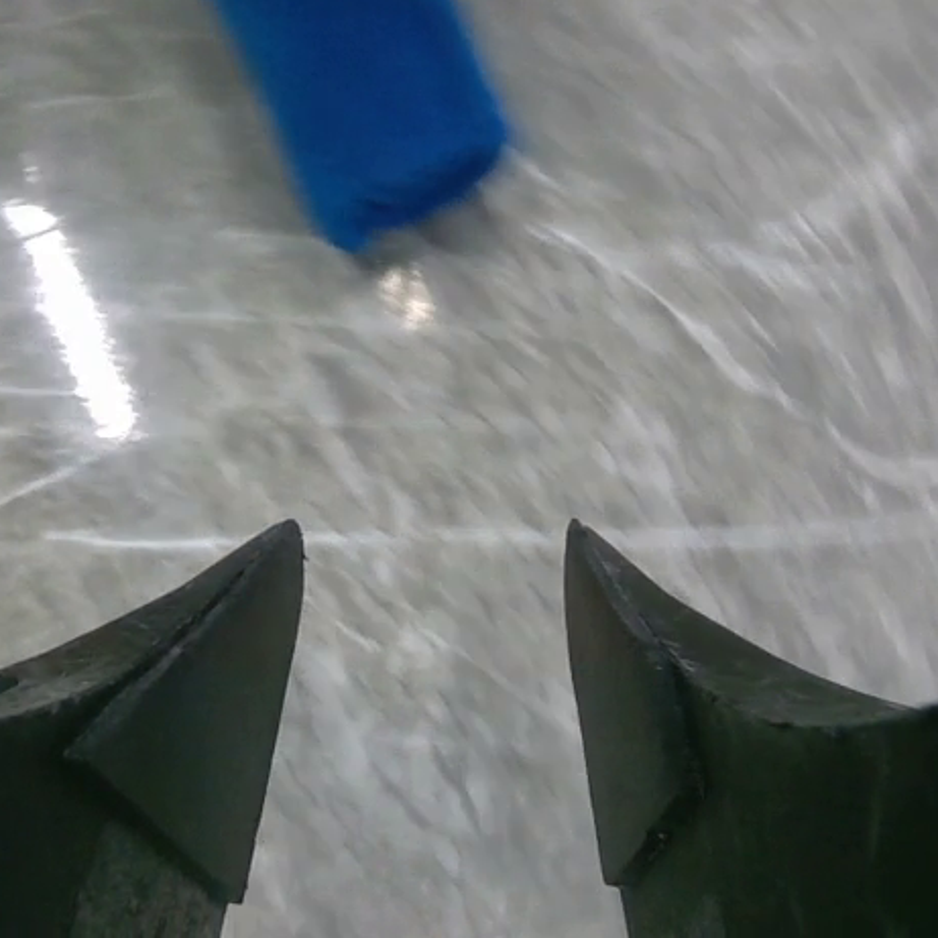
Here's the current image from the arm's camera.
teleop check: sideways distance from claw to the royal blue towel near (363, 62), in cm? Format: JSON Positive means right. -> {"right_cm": -2.3}
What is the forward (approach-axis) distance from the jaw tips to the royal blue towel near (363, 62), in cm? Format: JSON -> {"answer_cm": 14.5}
